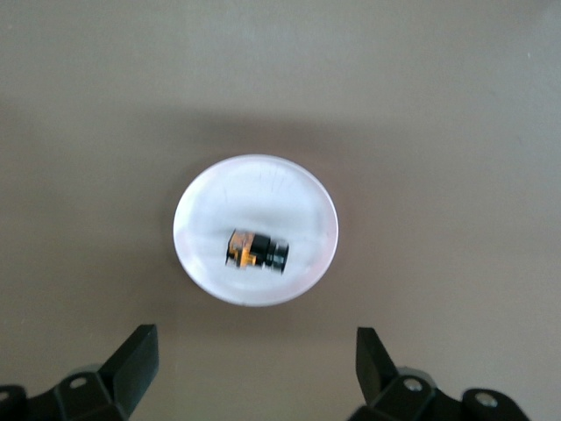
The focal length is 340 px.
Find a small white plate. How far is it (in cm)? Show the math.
Pixel: (266, 195)
Edge pixels: (173, 230), (337, 230)
Apparent size = 337 − 173 = 164 px
True size ≈ 18.6 cm
Distance from the camera = focal length × true size ÷ apparent size = 340 × 18.6 ÷ 164 = 38.6 cm
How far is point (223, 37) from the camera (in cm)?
32.8
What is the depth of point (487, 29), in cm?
33.7
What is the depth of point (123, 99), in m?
0.343
